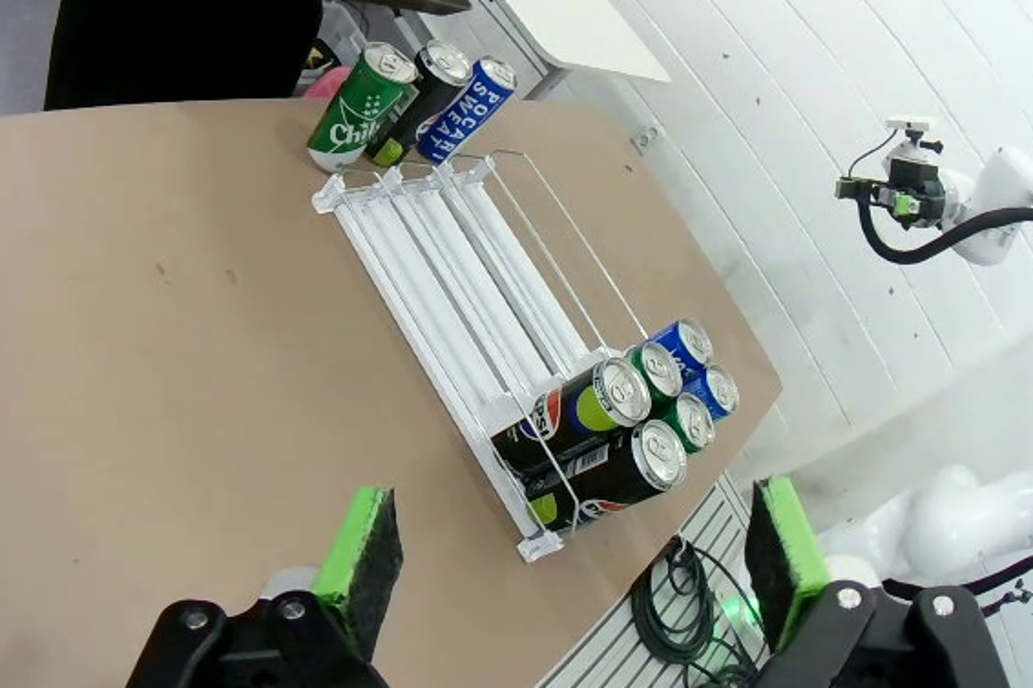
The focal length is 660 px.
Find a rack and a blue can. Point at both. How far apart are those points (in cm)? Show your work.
Rack: at (486, 325), depth ~ 64.1 cm
Blue can: at (495, 79), depth ~ 66.4 cm
Gap in the image plane ~ 25.4 cm
Depth gap = 66.4 - 64.1 = 2.3 cm
Straight-line distance = sqrt(gap in the image plane**2 + depth gap**2) = sqrt(25.4**2 + 2.3**2) = 25.5 cm
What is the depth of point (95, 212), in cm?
44.6
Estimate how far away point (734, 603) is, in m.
0.88
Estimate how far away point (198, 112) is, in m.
0.56
